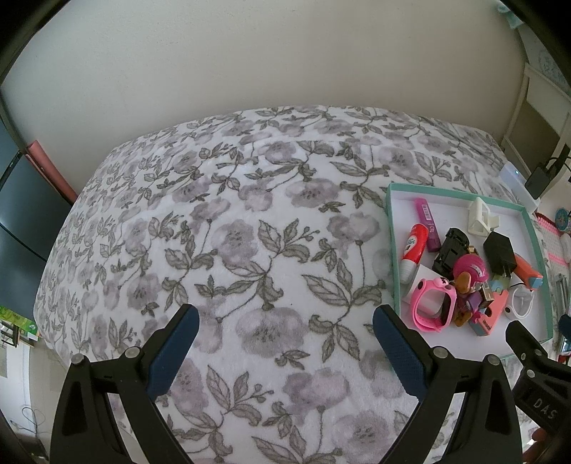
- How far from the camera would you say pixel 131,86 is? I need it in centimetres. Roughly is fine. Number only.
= 43
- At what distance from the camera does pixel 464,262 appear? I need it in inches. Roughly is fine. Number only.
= 6
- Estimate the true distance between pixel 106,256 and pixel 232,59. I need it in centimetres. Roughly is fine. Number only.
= 53
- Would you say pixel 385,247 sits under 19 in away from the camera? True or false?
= True.
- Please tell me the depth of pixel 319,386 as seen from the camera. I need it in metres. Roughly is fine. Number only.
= 0.19
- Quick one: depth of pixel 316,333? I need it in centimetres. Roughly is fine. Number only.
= 22
